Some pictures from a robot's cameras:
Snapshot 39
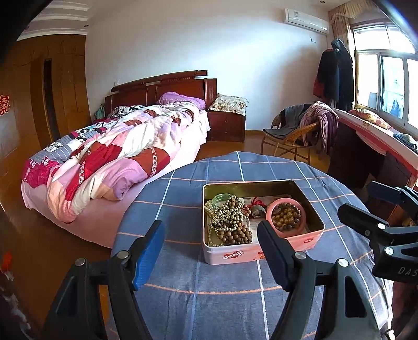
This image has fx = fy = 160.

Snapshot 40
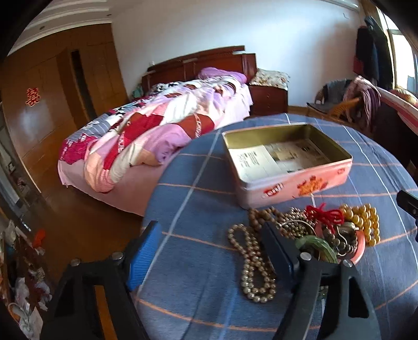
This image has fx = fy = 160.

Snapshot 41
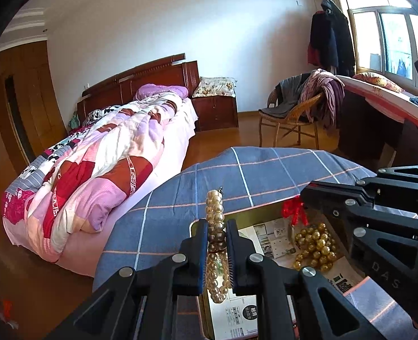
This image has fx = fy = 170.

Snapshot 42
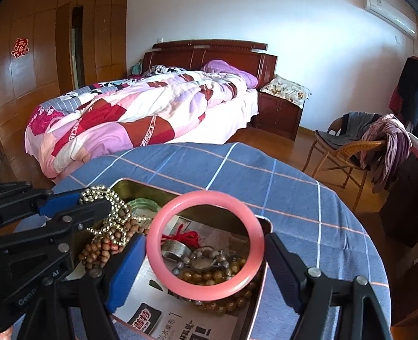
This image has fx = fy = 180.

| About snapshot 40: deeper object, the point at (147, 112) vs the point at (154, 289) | the point at (147, 112) |
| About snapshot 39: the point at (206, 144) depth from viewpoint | 2.168 m |
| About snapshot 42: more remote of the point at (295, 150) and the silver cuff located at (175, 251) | the point at (295, 150) |
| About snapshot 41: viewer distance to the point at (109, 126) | 1.071 m |
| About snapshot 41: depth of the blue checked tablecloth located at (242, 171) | 0.339 m |
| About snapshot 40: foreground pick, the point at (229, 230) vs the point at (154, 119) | the point at (229, 230) |
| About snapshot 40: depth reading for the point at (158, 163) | 0.586 m |
